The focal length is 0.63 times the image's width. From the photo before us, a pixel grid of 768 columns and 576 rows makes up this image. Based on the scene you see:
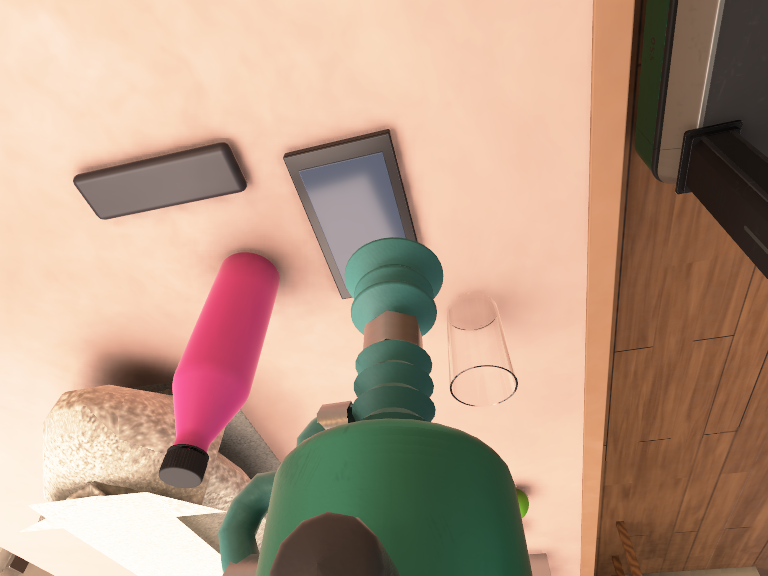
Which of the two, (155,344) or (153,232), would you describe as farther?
(155,344)

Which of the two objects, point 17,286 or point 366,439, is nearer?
point 366,439

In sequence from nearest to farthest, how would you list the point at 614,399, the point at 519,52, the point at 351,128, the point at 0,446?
the point at 519,52 → the point at 351,128 → the point at 0,446 → the point at 614,399

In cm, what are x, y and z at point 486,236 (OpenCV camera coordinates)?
(10.6, -5.3, 51.0)

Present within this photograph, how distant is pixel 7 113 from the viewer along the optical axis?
433 mm

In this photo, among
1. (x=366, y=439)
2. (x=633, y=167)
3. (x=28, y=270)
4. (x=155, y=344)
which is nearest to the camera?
(x=366, y=439)

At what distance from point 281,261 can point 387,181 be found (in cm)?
15.7

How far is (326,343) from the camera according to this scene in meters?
0.623

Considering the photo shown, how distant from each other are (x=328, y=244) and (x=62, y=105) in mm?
261

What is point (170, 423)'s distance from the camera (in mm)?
608

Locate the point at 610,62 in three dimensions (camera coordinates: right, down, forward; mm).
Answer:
(181, -180, 393)

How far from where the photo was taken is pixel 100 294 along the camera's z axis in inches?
22.64

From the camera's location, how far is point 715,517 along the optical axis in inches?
101.99

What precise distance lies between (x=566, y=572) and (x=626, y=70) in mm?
1112

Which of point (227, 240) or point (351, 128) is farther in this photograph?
point (227, 240)

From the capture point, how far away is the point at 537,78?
40.5 cm

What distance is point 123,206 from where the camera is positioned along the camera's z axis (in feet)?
1.564

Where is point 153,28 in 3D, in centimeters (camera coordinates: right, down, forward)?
(-18.0, -20.3, 38.5)

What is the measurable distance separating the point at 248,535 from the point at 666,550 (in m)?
3.588

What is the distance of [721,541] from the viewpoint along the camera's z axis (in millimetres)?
2786

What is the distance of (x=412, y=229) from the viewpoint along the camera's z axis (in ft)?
1.620

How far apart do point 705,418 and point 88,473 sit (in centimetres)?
220.8

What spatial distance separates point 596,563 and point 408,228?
334.3 cm
